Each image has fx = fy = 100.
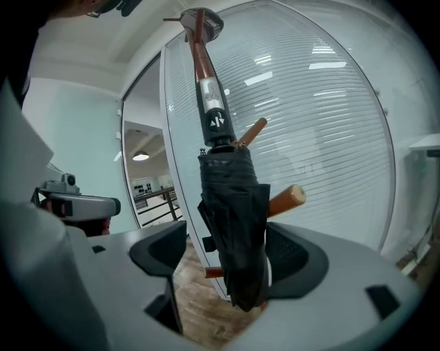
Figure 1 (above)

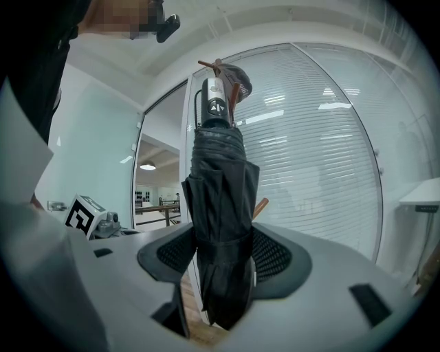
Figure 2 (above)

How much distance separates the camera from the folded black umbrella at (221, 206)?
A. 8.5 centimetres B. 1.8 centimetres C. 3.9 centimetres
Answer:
A. 8.5 centimetres
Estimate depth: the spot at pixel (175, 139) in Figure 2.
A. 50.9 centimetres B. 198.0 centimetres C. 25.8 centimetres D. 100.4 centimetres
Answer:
B. 198.0 centimetres
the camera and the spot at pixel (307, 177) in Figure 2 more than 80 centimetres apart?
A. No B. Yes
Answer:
A. No
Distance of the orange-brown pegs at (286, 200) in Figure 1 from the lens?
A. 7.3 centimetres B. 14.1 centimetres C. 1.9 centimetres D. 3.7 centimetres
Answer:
A. 7.3 centimetres
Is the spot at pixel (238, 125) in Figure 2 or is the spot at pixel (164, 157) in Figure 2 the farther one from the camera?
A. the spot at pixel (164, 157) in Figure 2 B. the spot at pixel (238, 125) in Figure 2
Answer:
A. the spot at pixel (164, 157) in Figure 2
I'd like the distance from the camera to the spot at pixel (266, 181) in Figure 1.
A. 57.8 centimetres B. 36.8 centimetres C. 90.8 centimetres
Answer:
B. 36.8 centimetres
